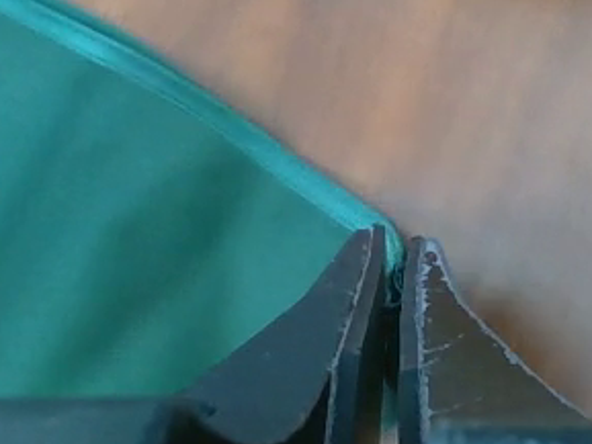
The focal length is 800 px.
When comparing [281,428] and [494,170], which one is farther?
[494,170]

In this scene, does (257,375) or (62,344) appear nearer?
(257,375)

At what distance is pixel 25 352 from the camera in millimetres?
221

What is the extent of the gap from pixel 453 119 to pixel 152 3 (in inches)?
3.81

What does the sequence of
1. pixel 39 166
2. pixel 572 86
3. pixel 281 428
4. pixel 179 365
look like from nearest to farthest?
1. pixel 281 428
2. pixel 572 86
3. pixel 179 365
4. pixel 39 166

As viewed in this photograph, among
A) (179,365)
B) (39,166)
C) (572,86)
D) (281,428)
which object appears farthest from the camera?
(39,166)

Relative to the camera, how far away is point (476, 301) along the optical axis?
179mm

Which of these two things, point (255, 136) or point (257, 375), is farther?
point (255, 136)

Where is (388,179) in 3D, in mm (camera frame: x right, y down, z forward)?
(22, -10, 194)

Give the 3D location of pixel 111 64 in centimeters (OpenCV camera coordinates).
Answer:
(-5.1, -4.4, 23.1)

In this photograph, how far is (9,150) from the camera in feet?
0.780

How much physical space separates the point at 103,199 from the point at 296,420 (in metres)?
0.157

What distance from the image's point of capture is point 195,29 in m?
0.225

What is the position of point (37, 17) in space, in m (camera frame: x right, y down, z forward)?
(-0.075, -0.061, 0.245)

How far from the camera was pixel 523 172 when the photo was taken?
0.181m

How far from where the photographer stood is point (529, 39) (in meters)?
0.187

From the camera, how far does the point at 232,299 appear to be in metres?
0.201

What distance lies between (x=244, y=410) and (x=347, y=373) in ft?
0.050

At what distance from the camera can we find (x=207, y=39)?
0.222 m

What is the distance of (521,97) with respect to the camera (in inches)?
7.27

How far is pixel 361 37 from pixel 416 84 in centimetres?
2.1

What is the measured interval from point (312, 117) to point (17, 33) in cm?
9.9
